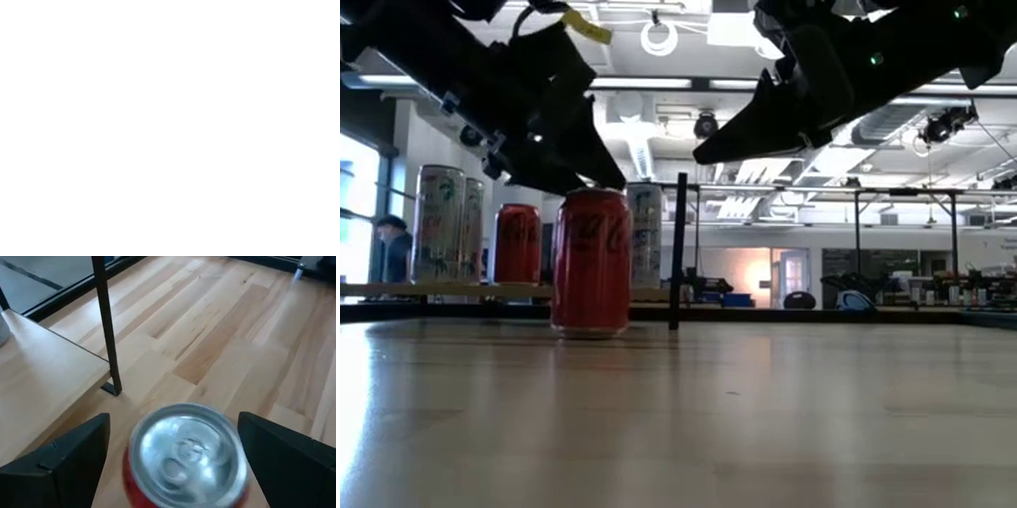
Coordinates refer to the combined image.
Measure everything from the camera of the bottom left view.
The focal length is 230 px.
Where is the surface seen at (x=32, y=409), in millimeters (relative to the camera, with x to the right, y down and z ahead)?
(-128, 25, 205)

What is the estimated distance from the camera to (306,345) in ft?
1.13

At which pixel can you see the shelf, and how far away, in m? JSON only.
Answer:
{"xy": [8, 389], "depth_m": 0.218}

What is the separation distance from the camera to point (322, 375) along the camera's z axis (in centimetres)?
30.6

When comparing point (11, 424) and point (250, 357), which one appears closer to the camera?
point (11, 424)

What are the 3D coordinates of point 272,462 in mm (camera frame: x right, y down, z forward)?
(38, 29, 83)

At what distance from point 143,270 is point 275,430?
481mm

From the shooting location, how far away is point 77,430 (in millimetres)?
82

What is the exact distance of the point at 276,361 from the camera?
32.2 cm

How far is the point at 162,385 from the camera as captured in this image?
11.27 inches

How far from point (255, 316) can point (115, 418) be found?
0.29 metres

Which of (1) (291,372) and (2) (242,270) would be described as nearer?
(1) (291,372)

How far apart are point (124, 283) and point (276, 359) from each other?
311mm

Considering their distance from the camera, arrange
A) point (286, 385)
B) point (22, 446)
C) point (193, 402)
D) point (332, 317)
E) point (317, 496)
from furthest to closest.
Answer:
1. point (332, 317)
2. point (286, 385)
3. point (193, 402)
4. point (22, 446)
5. point (317, 496)

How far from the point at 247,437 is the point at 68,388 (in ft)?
0.60

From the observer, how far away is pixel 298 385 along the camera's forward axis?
0.29 meters

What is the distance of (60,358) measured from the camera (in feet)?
0.81

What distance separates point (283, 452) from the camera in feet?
0.25
